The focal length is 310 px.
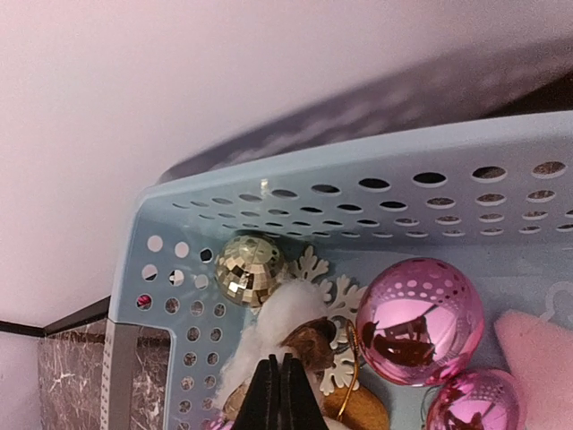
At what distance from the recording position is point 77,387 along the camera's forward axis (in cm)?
35.7

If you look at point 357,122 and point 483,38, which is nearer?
point 483,38

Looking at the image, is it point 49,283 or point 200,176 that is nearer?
point 200,176

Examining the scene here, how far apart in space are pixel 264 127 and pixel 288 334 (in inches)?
3.42

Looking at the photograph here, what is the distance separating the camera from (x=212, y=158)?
14.6 cm

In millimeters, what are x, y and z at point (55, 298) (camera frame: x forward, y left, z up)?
(373, 341, -127)

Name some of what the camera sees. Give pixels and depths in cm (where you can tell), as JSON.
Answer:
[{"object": "gold mirror ball", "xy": [249, 267]}, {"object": "perforated basket wall", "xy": [358, 215], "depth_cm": 10.2}, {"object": "shiny pink bauble", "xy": [419, 321], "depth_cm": 8.5}, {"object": "white snowflake", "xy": [345, 300], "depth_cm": 13.6}]

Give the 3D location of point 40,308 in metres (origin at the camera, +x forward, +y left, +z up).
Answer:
(0.435, 0.444, -0.173)

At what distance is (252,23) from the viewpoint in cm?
8.8

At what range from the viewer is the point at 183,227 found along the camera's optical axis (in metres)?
0.15

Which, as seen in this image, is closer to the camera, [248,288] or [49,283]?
[248,288]

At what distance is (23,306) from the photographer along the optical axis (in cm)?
42.8

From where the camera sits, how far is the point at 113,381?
11.7 centimetres

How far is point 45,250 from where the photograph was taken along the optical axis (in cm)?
22.0

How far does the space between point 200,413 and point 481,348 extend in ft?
0.49

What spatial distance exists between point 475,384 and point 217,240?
14.1 centimetres

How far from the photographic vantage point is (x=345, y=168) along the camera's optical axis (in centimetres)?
7.3
